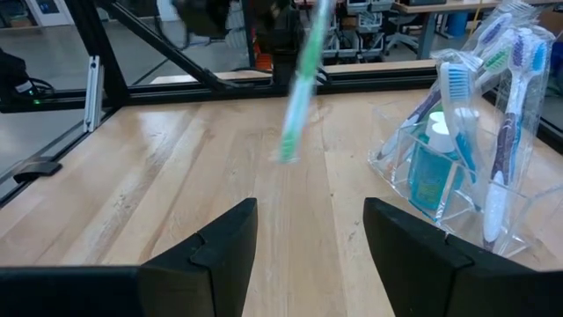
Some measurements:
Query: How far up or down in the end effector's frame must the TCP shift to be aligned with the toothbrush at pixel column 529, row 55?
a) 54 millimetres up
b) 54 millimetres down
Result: a)
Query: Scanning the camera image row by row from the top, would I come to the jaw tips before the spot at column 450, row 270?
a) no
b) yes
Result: b)
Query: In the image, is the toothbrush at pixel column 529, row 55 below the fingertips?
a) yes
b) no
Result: b)
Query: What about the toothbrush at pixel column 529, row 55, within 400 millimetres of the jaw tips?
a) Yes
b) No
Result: a)
